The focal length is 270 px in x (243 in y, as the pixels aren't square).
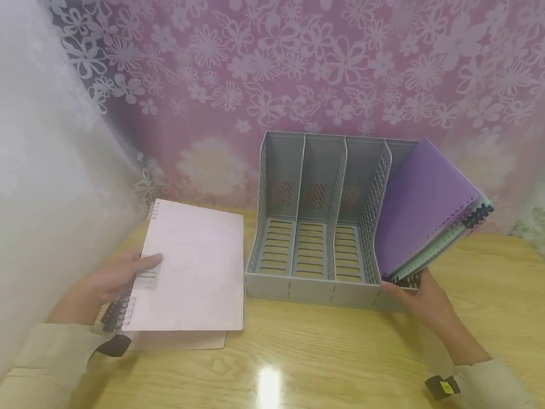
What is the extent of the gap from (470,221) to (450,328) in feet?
0.546

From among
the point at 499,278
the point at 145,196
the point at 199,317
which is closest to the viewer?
the point at 199,317

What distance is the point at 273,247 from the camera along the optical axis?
2.115 ft

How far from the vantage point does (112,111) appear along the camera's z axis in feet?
1.853

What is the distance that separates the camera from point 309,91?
519 millimetres

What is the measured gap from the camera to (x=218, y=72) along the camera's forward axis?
520 millimetres

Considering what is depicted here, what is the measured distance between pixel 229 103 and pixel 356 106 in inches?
10.01

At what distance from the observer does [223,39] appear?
0.480 metres

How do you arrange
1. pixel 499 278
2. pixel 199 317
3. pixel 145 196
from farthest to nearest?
pixel 145 196 → pixel 499 278 → pixel 199 317

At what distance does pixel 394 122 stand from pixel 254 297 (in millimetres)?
480

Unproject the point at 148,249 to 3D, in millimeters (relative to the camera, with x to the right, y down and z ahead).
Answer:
(-214, 86, 487)

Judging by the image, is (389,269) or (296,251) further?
(296,251)

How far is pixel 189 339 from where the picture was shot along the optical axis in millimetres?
472

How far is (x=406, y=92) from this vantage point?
0.500 meters

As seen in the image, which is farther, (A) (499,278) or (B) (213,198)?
(B) (213,198)

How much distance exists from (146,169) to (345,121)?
0.497 meters

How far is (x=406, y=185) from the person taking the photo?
1.758ft

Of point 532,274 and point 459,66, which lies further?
point 532,274

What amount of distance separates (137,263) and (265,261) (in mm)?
253

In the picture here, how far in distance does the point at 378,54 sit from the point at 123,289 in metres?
0.594

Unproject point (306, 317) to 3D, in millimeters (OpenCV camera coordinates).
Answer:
(64, 236, 511)

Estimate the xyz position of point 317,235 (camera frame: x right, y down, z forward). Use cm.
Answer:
(11.2, 8.6, 67.8)

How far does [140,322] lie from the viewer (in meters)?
0.416
